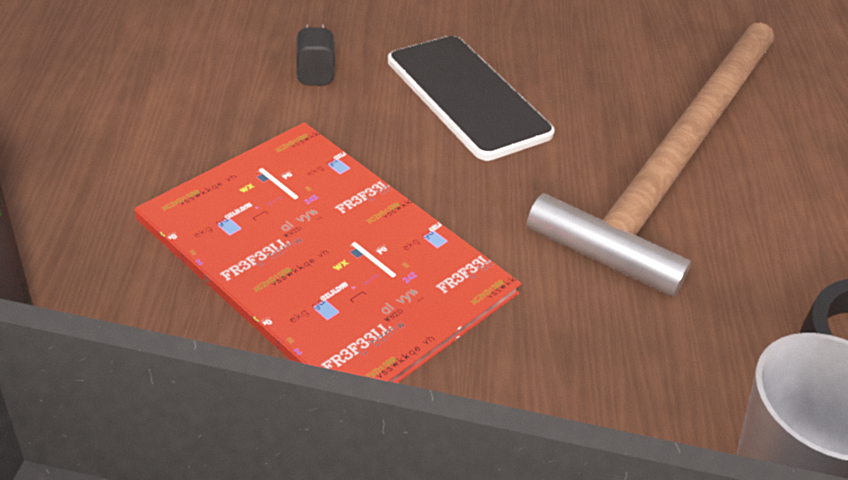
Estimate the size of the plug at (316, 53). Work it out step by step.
Actual span ≈ 4.5 cm
Edges: (316, 27), (316, 85)
Apparent span = 85 − 27 = 58 px
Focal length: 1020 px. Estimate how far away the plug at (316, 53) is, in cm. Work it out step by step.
Distance = focal length × actual span / apparent span = 1020 × 4.5 / 58 = 79.1 cm
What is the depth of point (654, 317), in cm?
66.5
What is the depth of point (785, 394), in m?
0.582
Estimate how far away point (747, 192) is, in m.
0.766
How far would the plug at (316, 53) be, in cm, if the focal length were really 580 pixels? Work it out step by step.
Distance = focal length × actual span / apparent span = 580 × 4.5 / 58 = 45.0 cm
